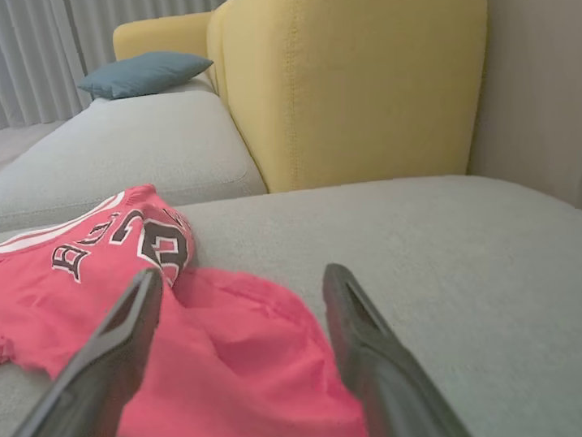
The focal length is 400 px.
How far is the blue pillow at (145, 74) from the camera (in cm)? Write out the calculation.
True size ~ 53.0 cm
Opposite edges: (88, 91), (203, 57)
Size in the image = sqrt((203 - 88)**2 + (91 - 57)**2) = 120 px
Distance from the camera = focal length * true size / size in the image = 400 * 53.0 / 120 = 176.7 cm
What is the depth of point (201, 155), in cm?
74.8
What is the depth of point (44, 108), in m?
3.55
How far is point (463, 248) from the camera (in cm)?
32.5
